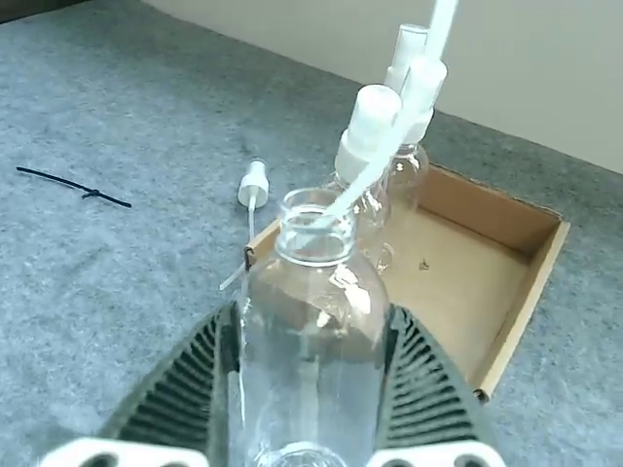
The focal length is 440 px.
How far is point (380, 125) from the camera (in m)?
0.17
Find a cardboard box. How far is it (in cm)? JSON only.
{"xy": [479, 248], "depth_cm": 32.5}
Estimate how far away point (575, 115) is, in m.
0.41
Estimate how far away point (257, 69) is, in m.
0.52
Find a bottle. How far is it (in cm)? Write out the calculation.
Pixel: (314, 306)
Edges: (240, 326), (384, 328)
Apparent span = sqrt((384 - 240)^2 + (328 - 326)^2) = 144 px
Actual span: about 3.7 cm
Depth = focal length * actual span / apparent span = 440 * 3.7 / 144 = 11.3 cm
